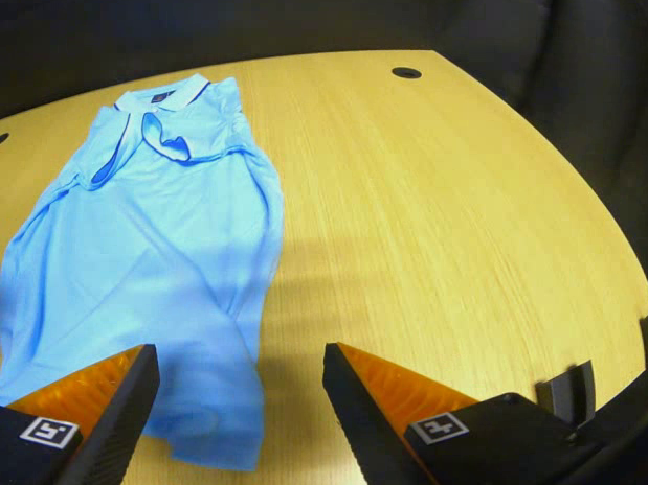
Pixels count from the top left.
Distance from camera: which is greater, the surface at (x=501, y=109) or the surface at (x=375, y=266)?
I'd go with the surface at (x=501, y=109).
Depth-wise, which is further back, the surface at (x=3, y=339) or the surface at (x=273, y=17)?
The surface at (x=273, y=17) sits farther back.
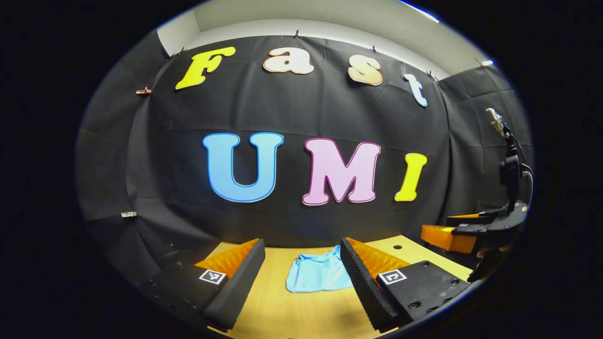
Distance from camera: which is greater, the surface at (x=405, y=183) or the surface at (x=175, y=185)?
I'd go with the surface at (x=405, y=183).
